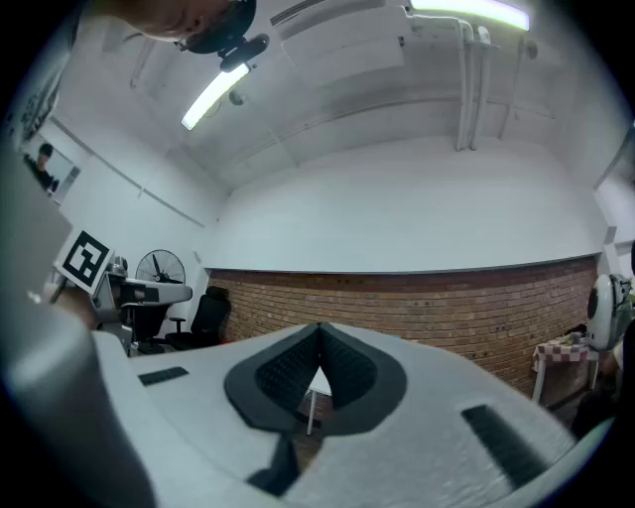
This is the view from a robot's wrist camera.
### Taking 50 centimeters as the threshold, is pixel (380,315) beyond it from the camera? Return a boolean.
true

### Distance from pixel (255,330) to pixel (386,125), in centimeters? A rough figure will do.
about 281 centimeters

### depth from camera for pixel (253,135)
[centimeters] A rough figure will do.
about 176 centimeters

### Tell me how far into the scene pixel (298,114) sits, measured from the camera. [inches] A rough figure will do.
about 57 inches

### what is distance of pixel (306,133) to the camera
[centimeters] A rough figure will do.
about 168 centimeters

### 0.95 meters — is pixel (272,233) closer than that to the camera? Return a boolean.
false

